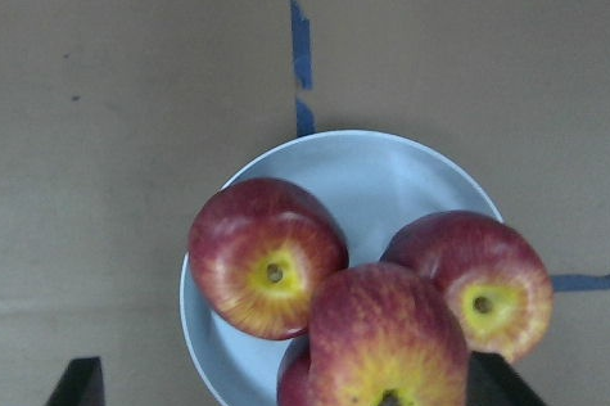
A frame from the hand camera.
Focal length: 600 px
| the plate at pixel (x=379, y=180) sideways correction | right: 7 cm |
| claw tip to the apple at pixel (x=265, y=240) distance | 11 cm |
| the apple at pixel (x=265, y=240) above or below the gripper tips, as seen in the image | above |
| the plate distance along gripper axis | 17 cm |
